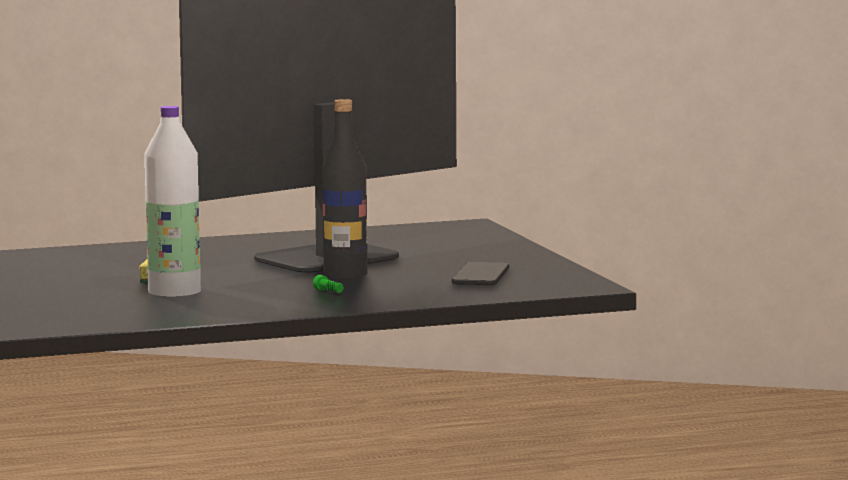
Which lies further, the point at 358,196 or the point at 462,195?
the point at 462,195

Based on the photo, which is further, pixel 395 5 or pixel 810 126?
pixel 810 126

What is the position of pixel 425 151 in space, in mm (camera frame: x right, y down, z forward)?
(3, -161, 4789)

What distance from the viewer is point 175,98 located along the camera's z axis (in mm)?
7073

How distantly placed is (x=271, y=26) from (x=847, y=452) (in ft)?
7.31

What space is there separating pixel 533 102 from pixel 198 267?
2543 mm

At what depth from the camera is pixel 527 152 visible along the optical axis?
269.75 inches

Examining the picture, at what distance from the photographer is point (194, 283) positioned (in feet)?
14.41

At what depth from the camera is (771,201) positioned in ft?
22.02

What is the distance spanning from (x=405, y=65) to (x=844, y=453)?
6.327 ft

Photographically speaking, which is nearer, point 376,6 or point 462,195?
point 376,6

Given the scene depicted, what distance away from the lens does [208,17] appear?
4454 mm

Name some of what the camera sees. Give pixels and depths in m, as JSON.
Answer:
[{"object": "phone", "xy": [480, 273], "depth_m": 4.503}, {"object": "monitor", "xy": [291, 88], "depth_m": 4.583}]

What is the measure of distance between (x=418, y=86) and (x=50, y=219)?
2681mm

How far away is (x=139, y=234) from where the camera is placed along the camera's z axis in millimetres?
7171

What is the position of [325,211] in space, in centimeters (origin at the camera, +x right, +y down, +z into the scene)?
(-16.9, -4.9, 451.5)

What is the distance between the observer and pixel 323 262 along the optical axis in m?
4.60

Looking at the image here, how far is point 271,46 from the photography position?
178.88 inches
